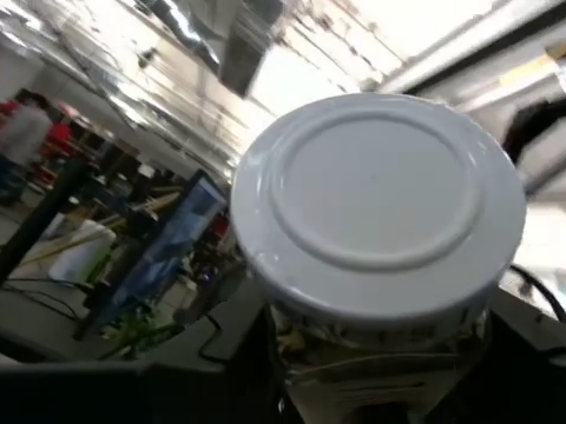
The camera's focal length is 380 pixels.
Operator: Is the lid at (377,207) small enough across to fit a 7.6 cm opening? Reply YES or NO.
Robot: YES
